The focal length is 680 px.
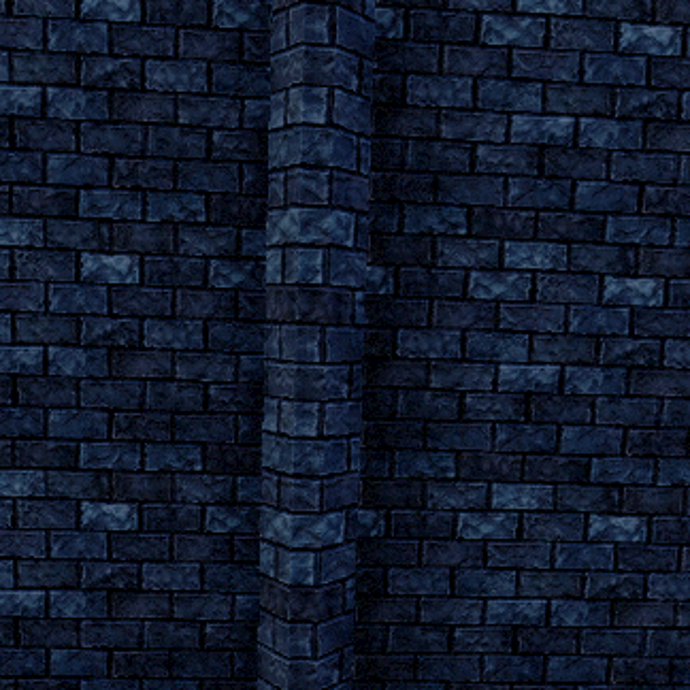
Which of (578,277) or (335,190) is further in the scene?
(578,277)

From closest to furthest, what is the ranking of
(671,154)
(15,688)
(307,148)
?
1. (307,148)
2. (671,154)
3. (15,688)

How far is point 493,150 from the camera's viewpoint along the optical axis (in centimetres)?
411

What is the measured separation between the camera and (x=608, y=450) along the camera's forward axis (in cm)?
412

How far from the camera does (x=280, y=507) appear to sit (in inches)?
136

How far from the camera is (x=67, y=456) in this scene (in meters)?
4.29

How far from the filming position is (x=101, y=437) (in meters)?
4.27

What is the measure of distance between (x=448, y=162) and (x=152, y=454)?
8.27 ft

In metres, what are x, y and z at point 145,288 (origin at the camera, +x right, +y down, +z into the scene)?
(-1.16, -0.32, 4.24)

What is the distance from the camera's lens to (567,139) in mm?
4089

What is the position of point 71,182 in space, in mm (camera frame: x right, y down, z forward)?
(-1575, -937, 4246)

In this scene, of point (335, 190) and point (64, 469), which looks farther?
point (64, 469)

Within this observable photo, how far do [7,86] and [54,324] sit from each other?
139cm

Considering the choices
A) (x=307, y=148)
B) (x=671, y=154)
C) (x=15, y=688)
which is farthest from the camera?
(x=15, y=688)

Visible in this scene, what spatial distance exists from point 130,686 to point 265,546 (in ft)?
5.34

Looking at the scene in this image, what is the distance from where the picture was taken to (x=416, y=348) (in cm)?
416

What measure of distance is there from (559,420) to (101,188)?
309cm

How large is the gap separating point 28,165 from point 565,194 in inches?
125

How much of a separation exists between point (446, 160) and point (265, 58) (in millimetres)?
1210

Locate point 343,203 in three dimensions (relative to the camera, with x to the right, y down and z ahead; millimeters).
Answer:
(12, -681, 3395)

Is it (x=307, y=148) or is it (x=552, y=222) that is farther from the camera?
(x=552, y=222)

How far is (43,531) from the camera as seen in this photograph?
14.1 ft

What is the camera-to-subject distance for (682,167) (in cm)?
406
